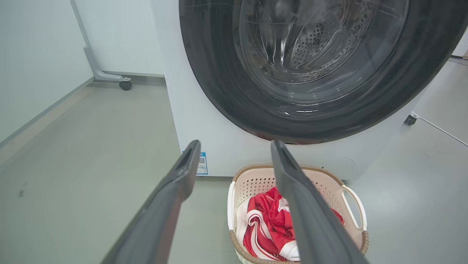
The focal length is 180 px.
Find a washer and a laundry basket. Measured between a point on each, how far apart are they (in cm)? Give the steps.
Washer: pixel (304, 72), depth ≈ 40.9 cm
Laundry basket: pixel (254, 179), depth ≈ 50.9 cm
Difference across the image ≈ 28.5 cm
Depth difference = 50.9 − 40.9 = 10.0 cm
Distance = √(difference across the image² + depth difference²) = √(28.5² + 10.0²) = 30.2 cm
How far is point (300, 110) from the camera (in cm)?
41.8
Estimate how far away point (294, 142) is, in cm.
44.7
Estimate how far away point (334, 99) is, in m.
0.410
